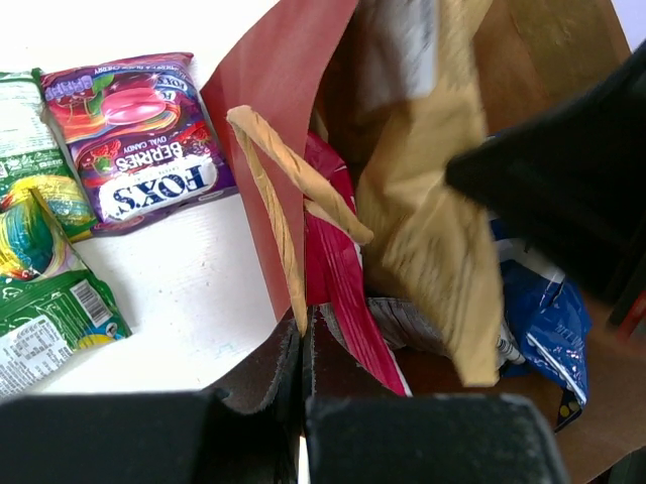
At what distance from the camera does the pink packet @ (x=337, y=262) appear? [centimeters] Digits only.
19.2
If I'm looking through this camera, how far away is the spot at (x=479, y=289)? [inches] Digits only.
6.8
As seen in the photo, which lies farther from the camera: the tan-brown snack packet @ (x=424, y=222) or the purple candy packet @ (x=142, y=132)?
purple candy packet
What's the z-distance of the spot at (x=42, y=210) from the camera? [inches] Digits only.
11.6
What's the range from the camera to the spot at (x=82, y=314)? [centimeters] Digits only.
29.6
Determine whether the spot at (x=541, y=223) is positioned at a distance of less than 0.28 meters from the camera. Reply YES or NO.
YES
